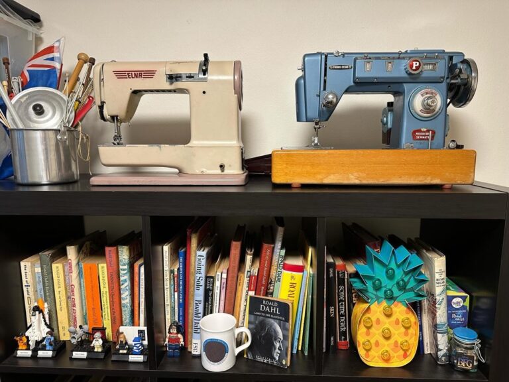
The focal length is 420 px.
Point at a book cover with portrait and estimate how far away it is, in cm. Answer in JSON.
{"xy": [269, 330], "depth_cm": 82.0}
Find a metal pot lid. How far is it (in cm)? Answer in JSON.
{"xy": [40, 109], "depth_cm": 89.2}
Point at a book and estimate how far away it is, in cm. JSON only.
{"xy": [191, 266], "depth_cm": 85.1}
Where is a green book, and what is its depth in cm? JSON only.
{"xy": [49, 282], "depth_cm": 87.9}
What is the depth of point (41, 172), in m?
0.868
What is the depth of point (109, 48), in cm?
108.7
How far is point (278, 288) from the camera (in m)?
0.841
